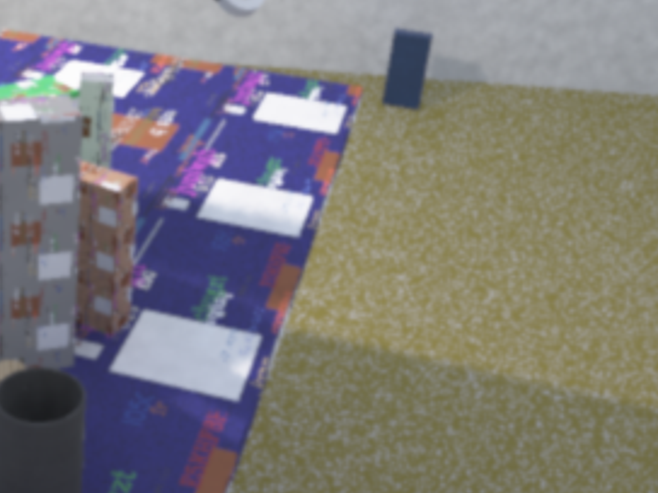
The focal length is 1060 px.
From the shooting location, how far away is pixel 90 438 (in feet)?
3.324

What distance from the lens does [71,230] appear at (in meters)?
1.019

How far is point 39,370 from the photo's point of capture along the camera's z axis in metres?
0.916

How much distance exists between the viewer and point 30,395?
925mm

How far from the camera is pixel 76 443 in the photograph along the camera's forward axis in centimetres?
89.0

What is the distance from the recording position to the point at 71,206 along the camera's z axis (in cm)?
100.5
